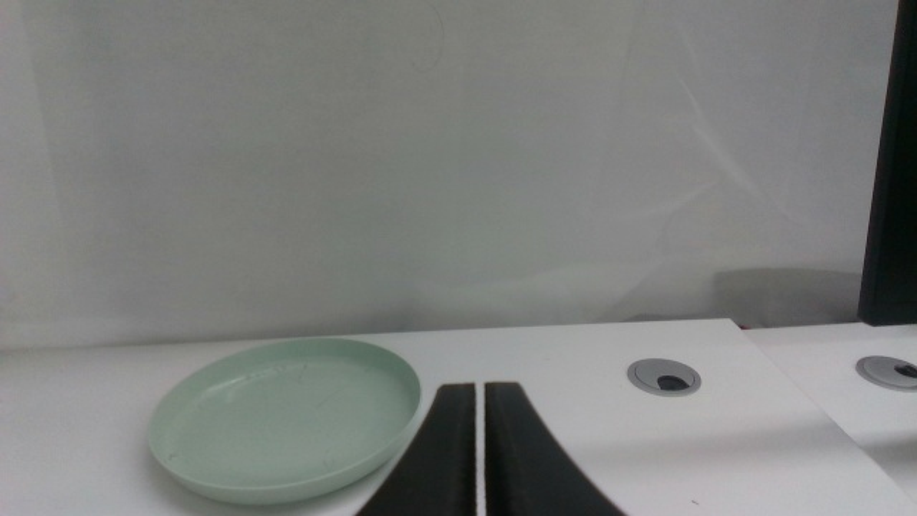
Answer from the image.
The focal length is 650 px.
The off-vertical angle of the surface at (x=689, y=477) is 90°.
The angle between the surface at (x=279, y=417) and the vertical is 88°.
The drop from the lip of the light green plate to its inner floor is 2 cm.
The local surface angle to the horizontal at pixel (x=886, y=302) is 83°.
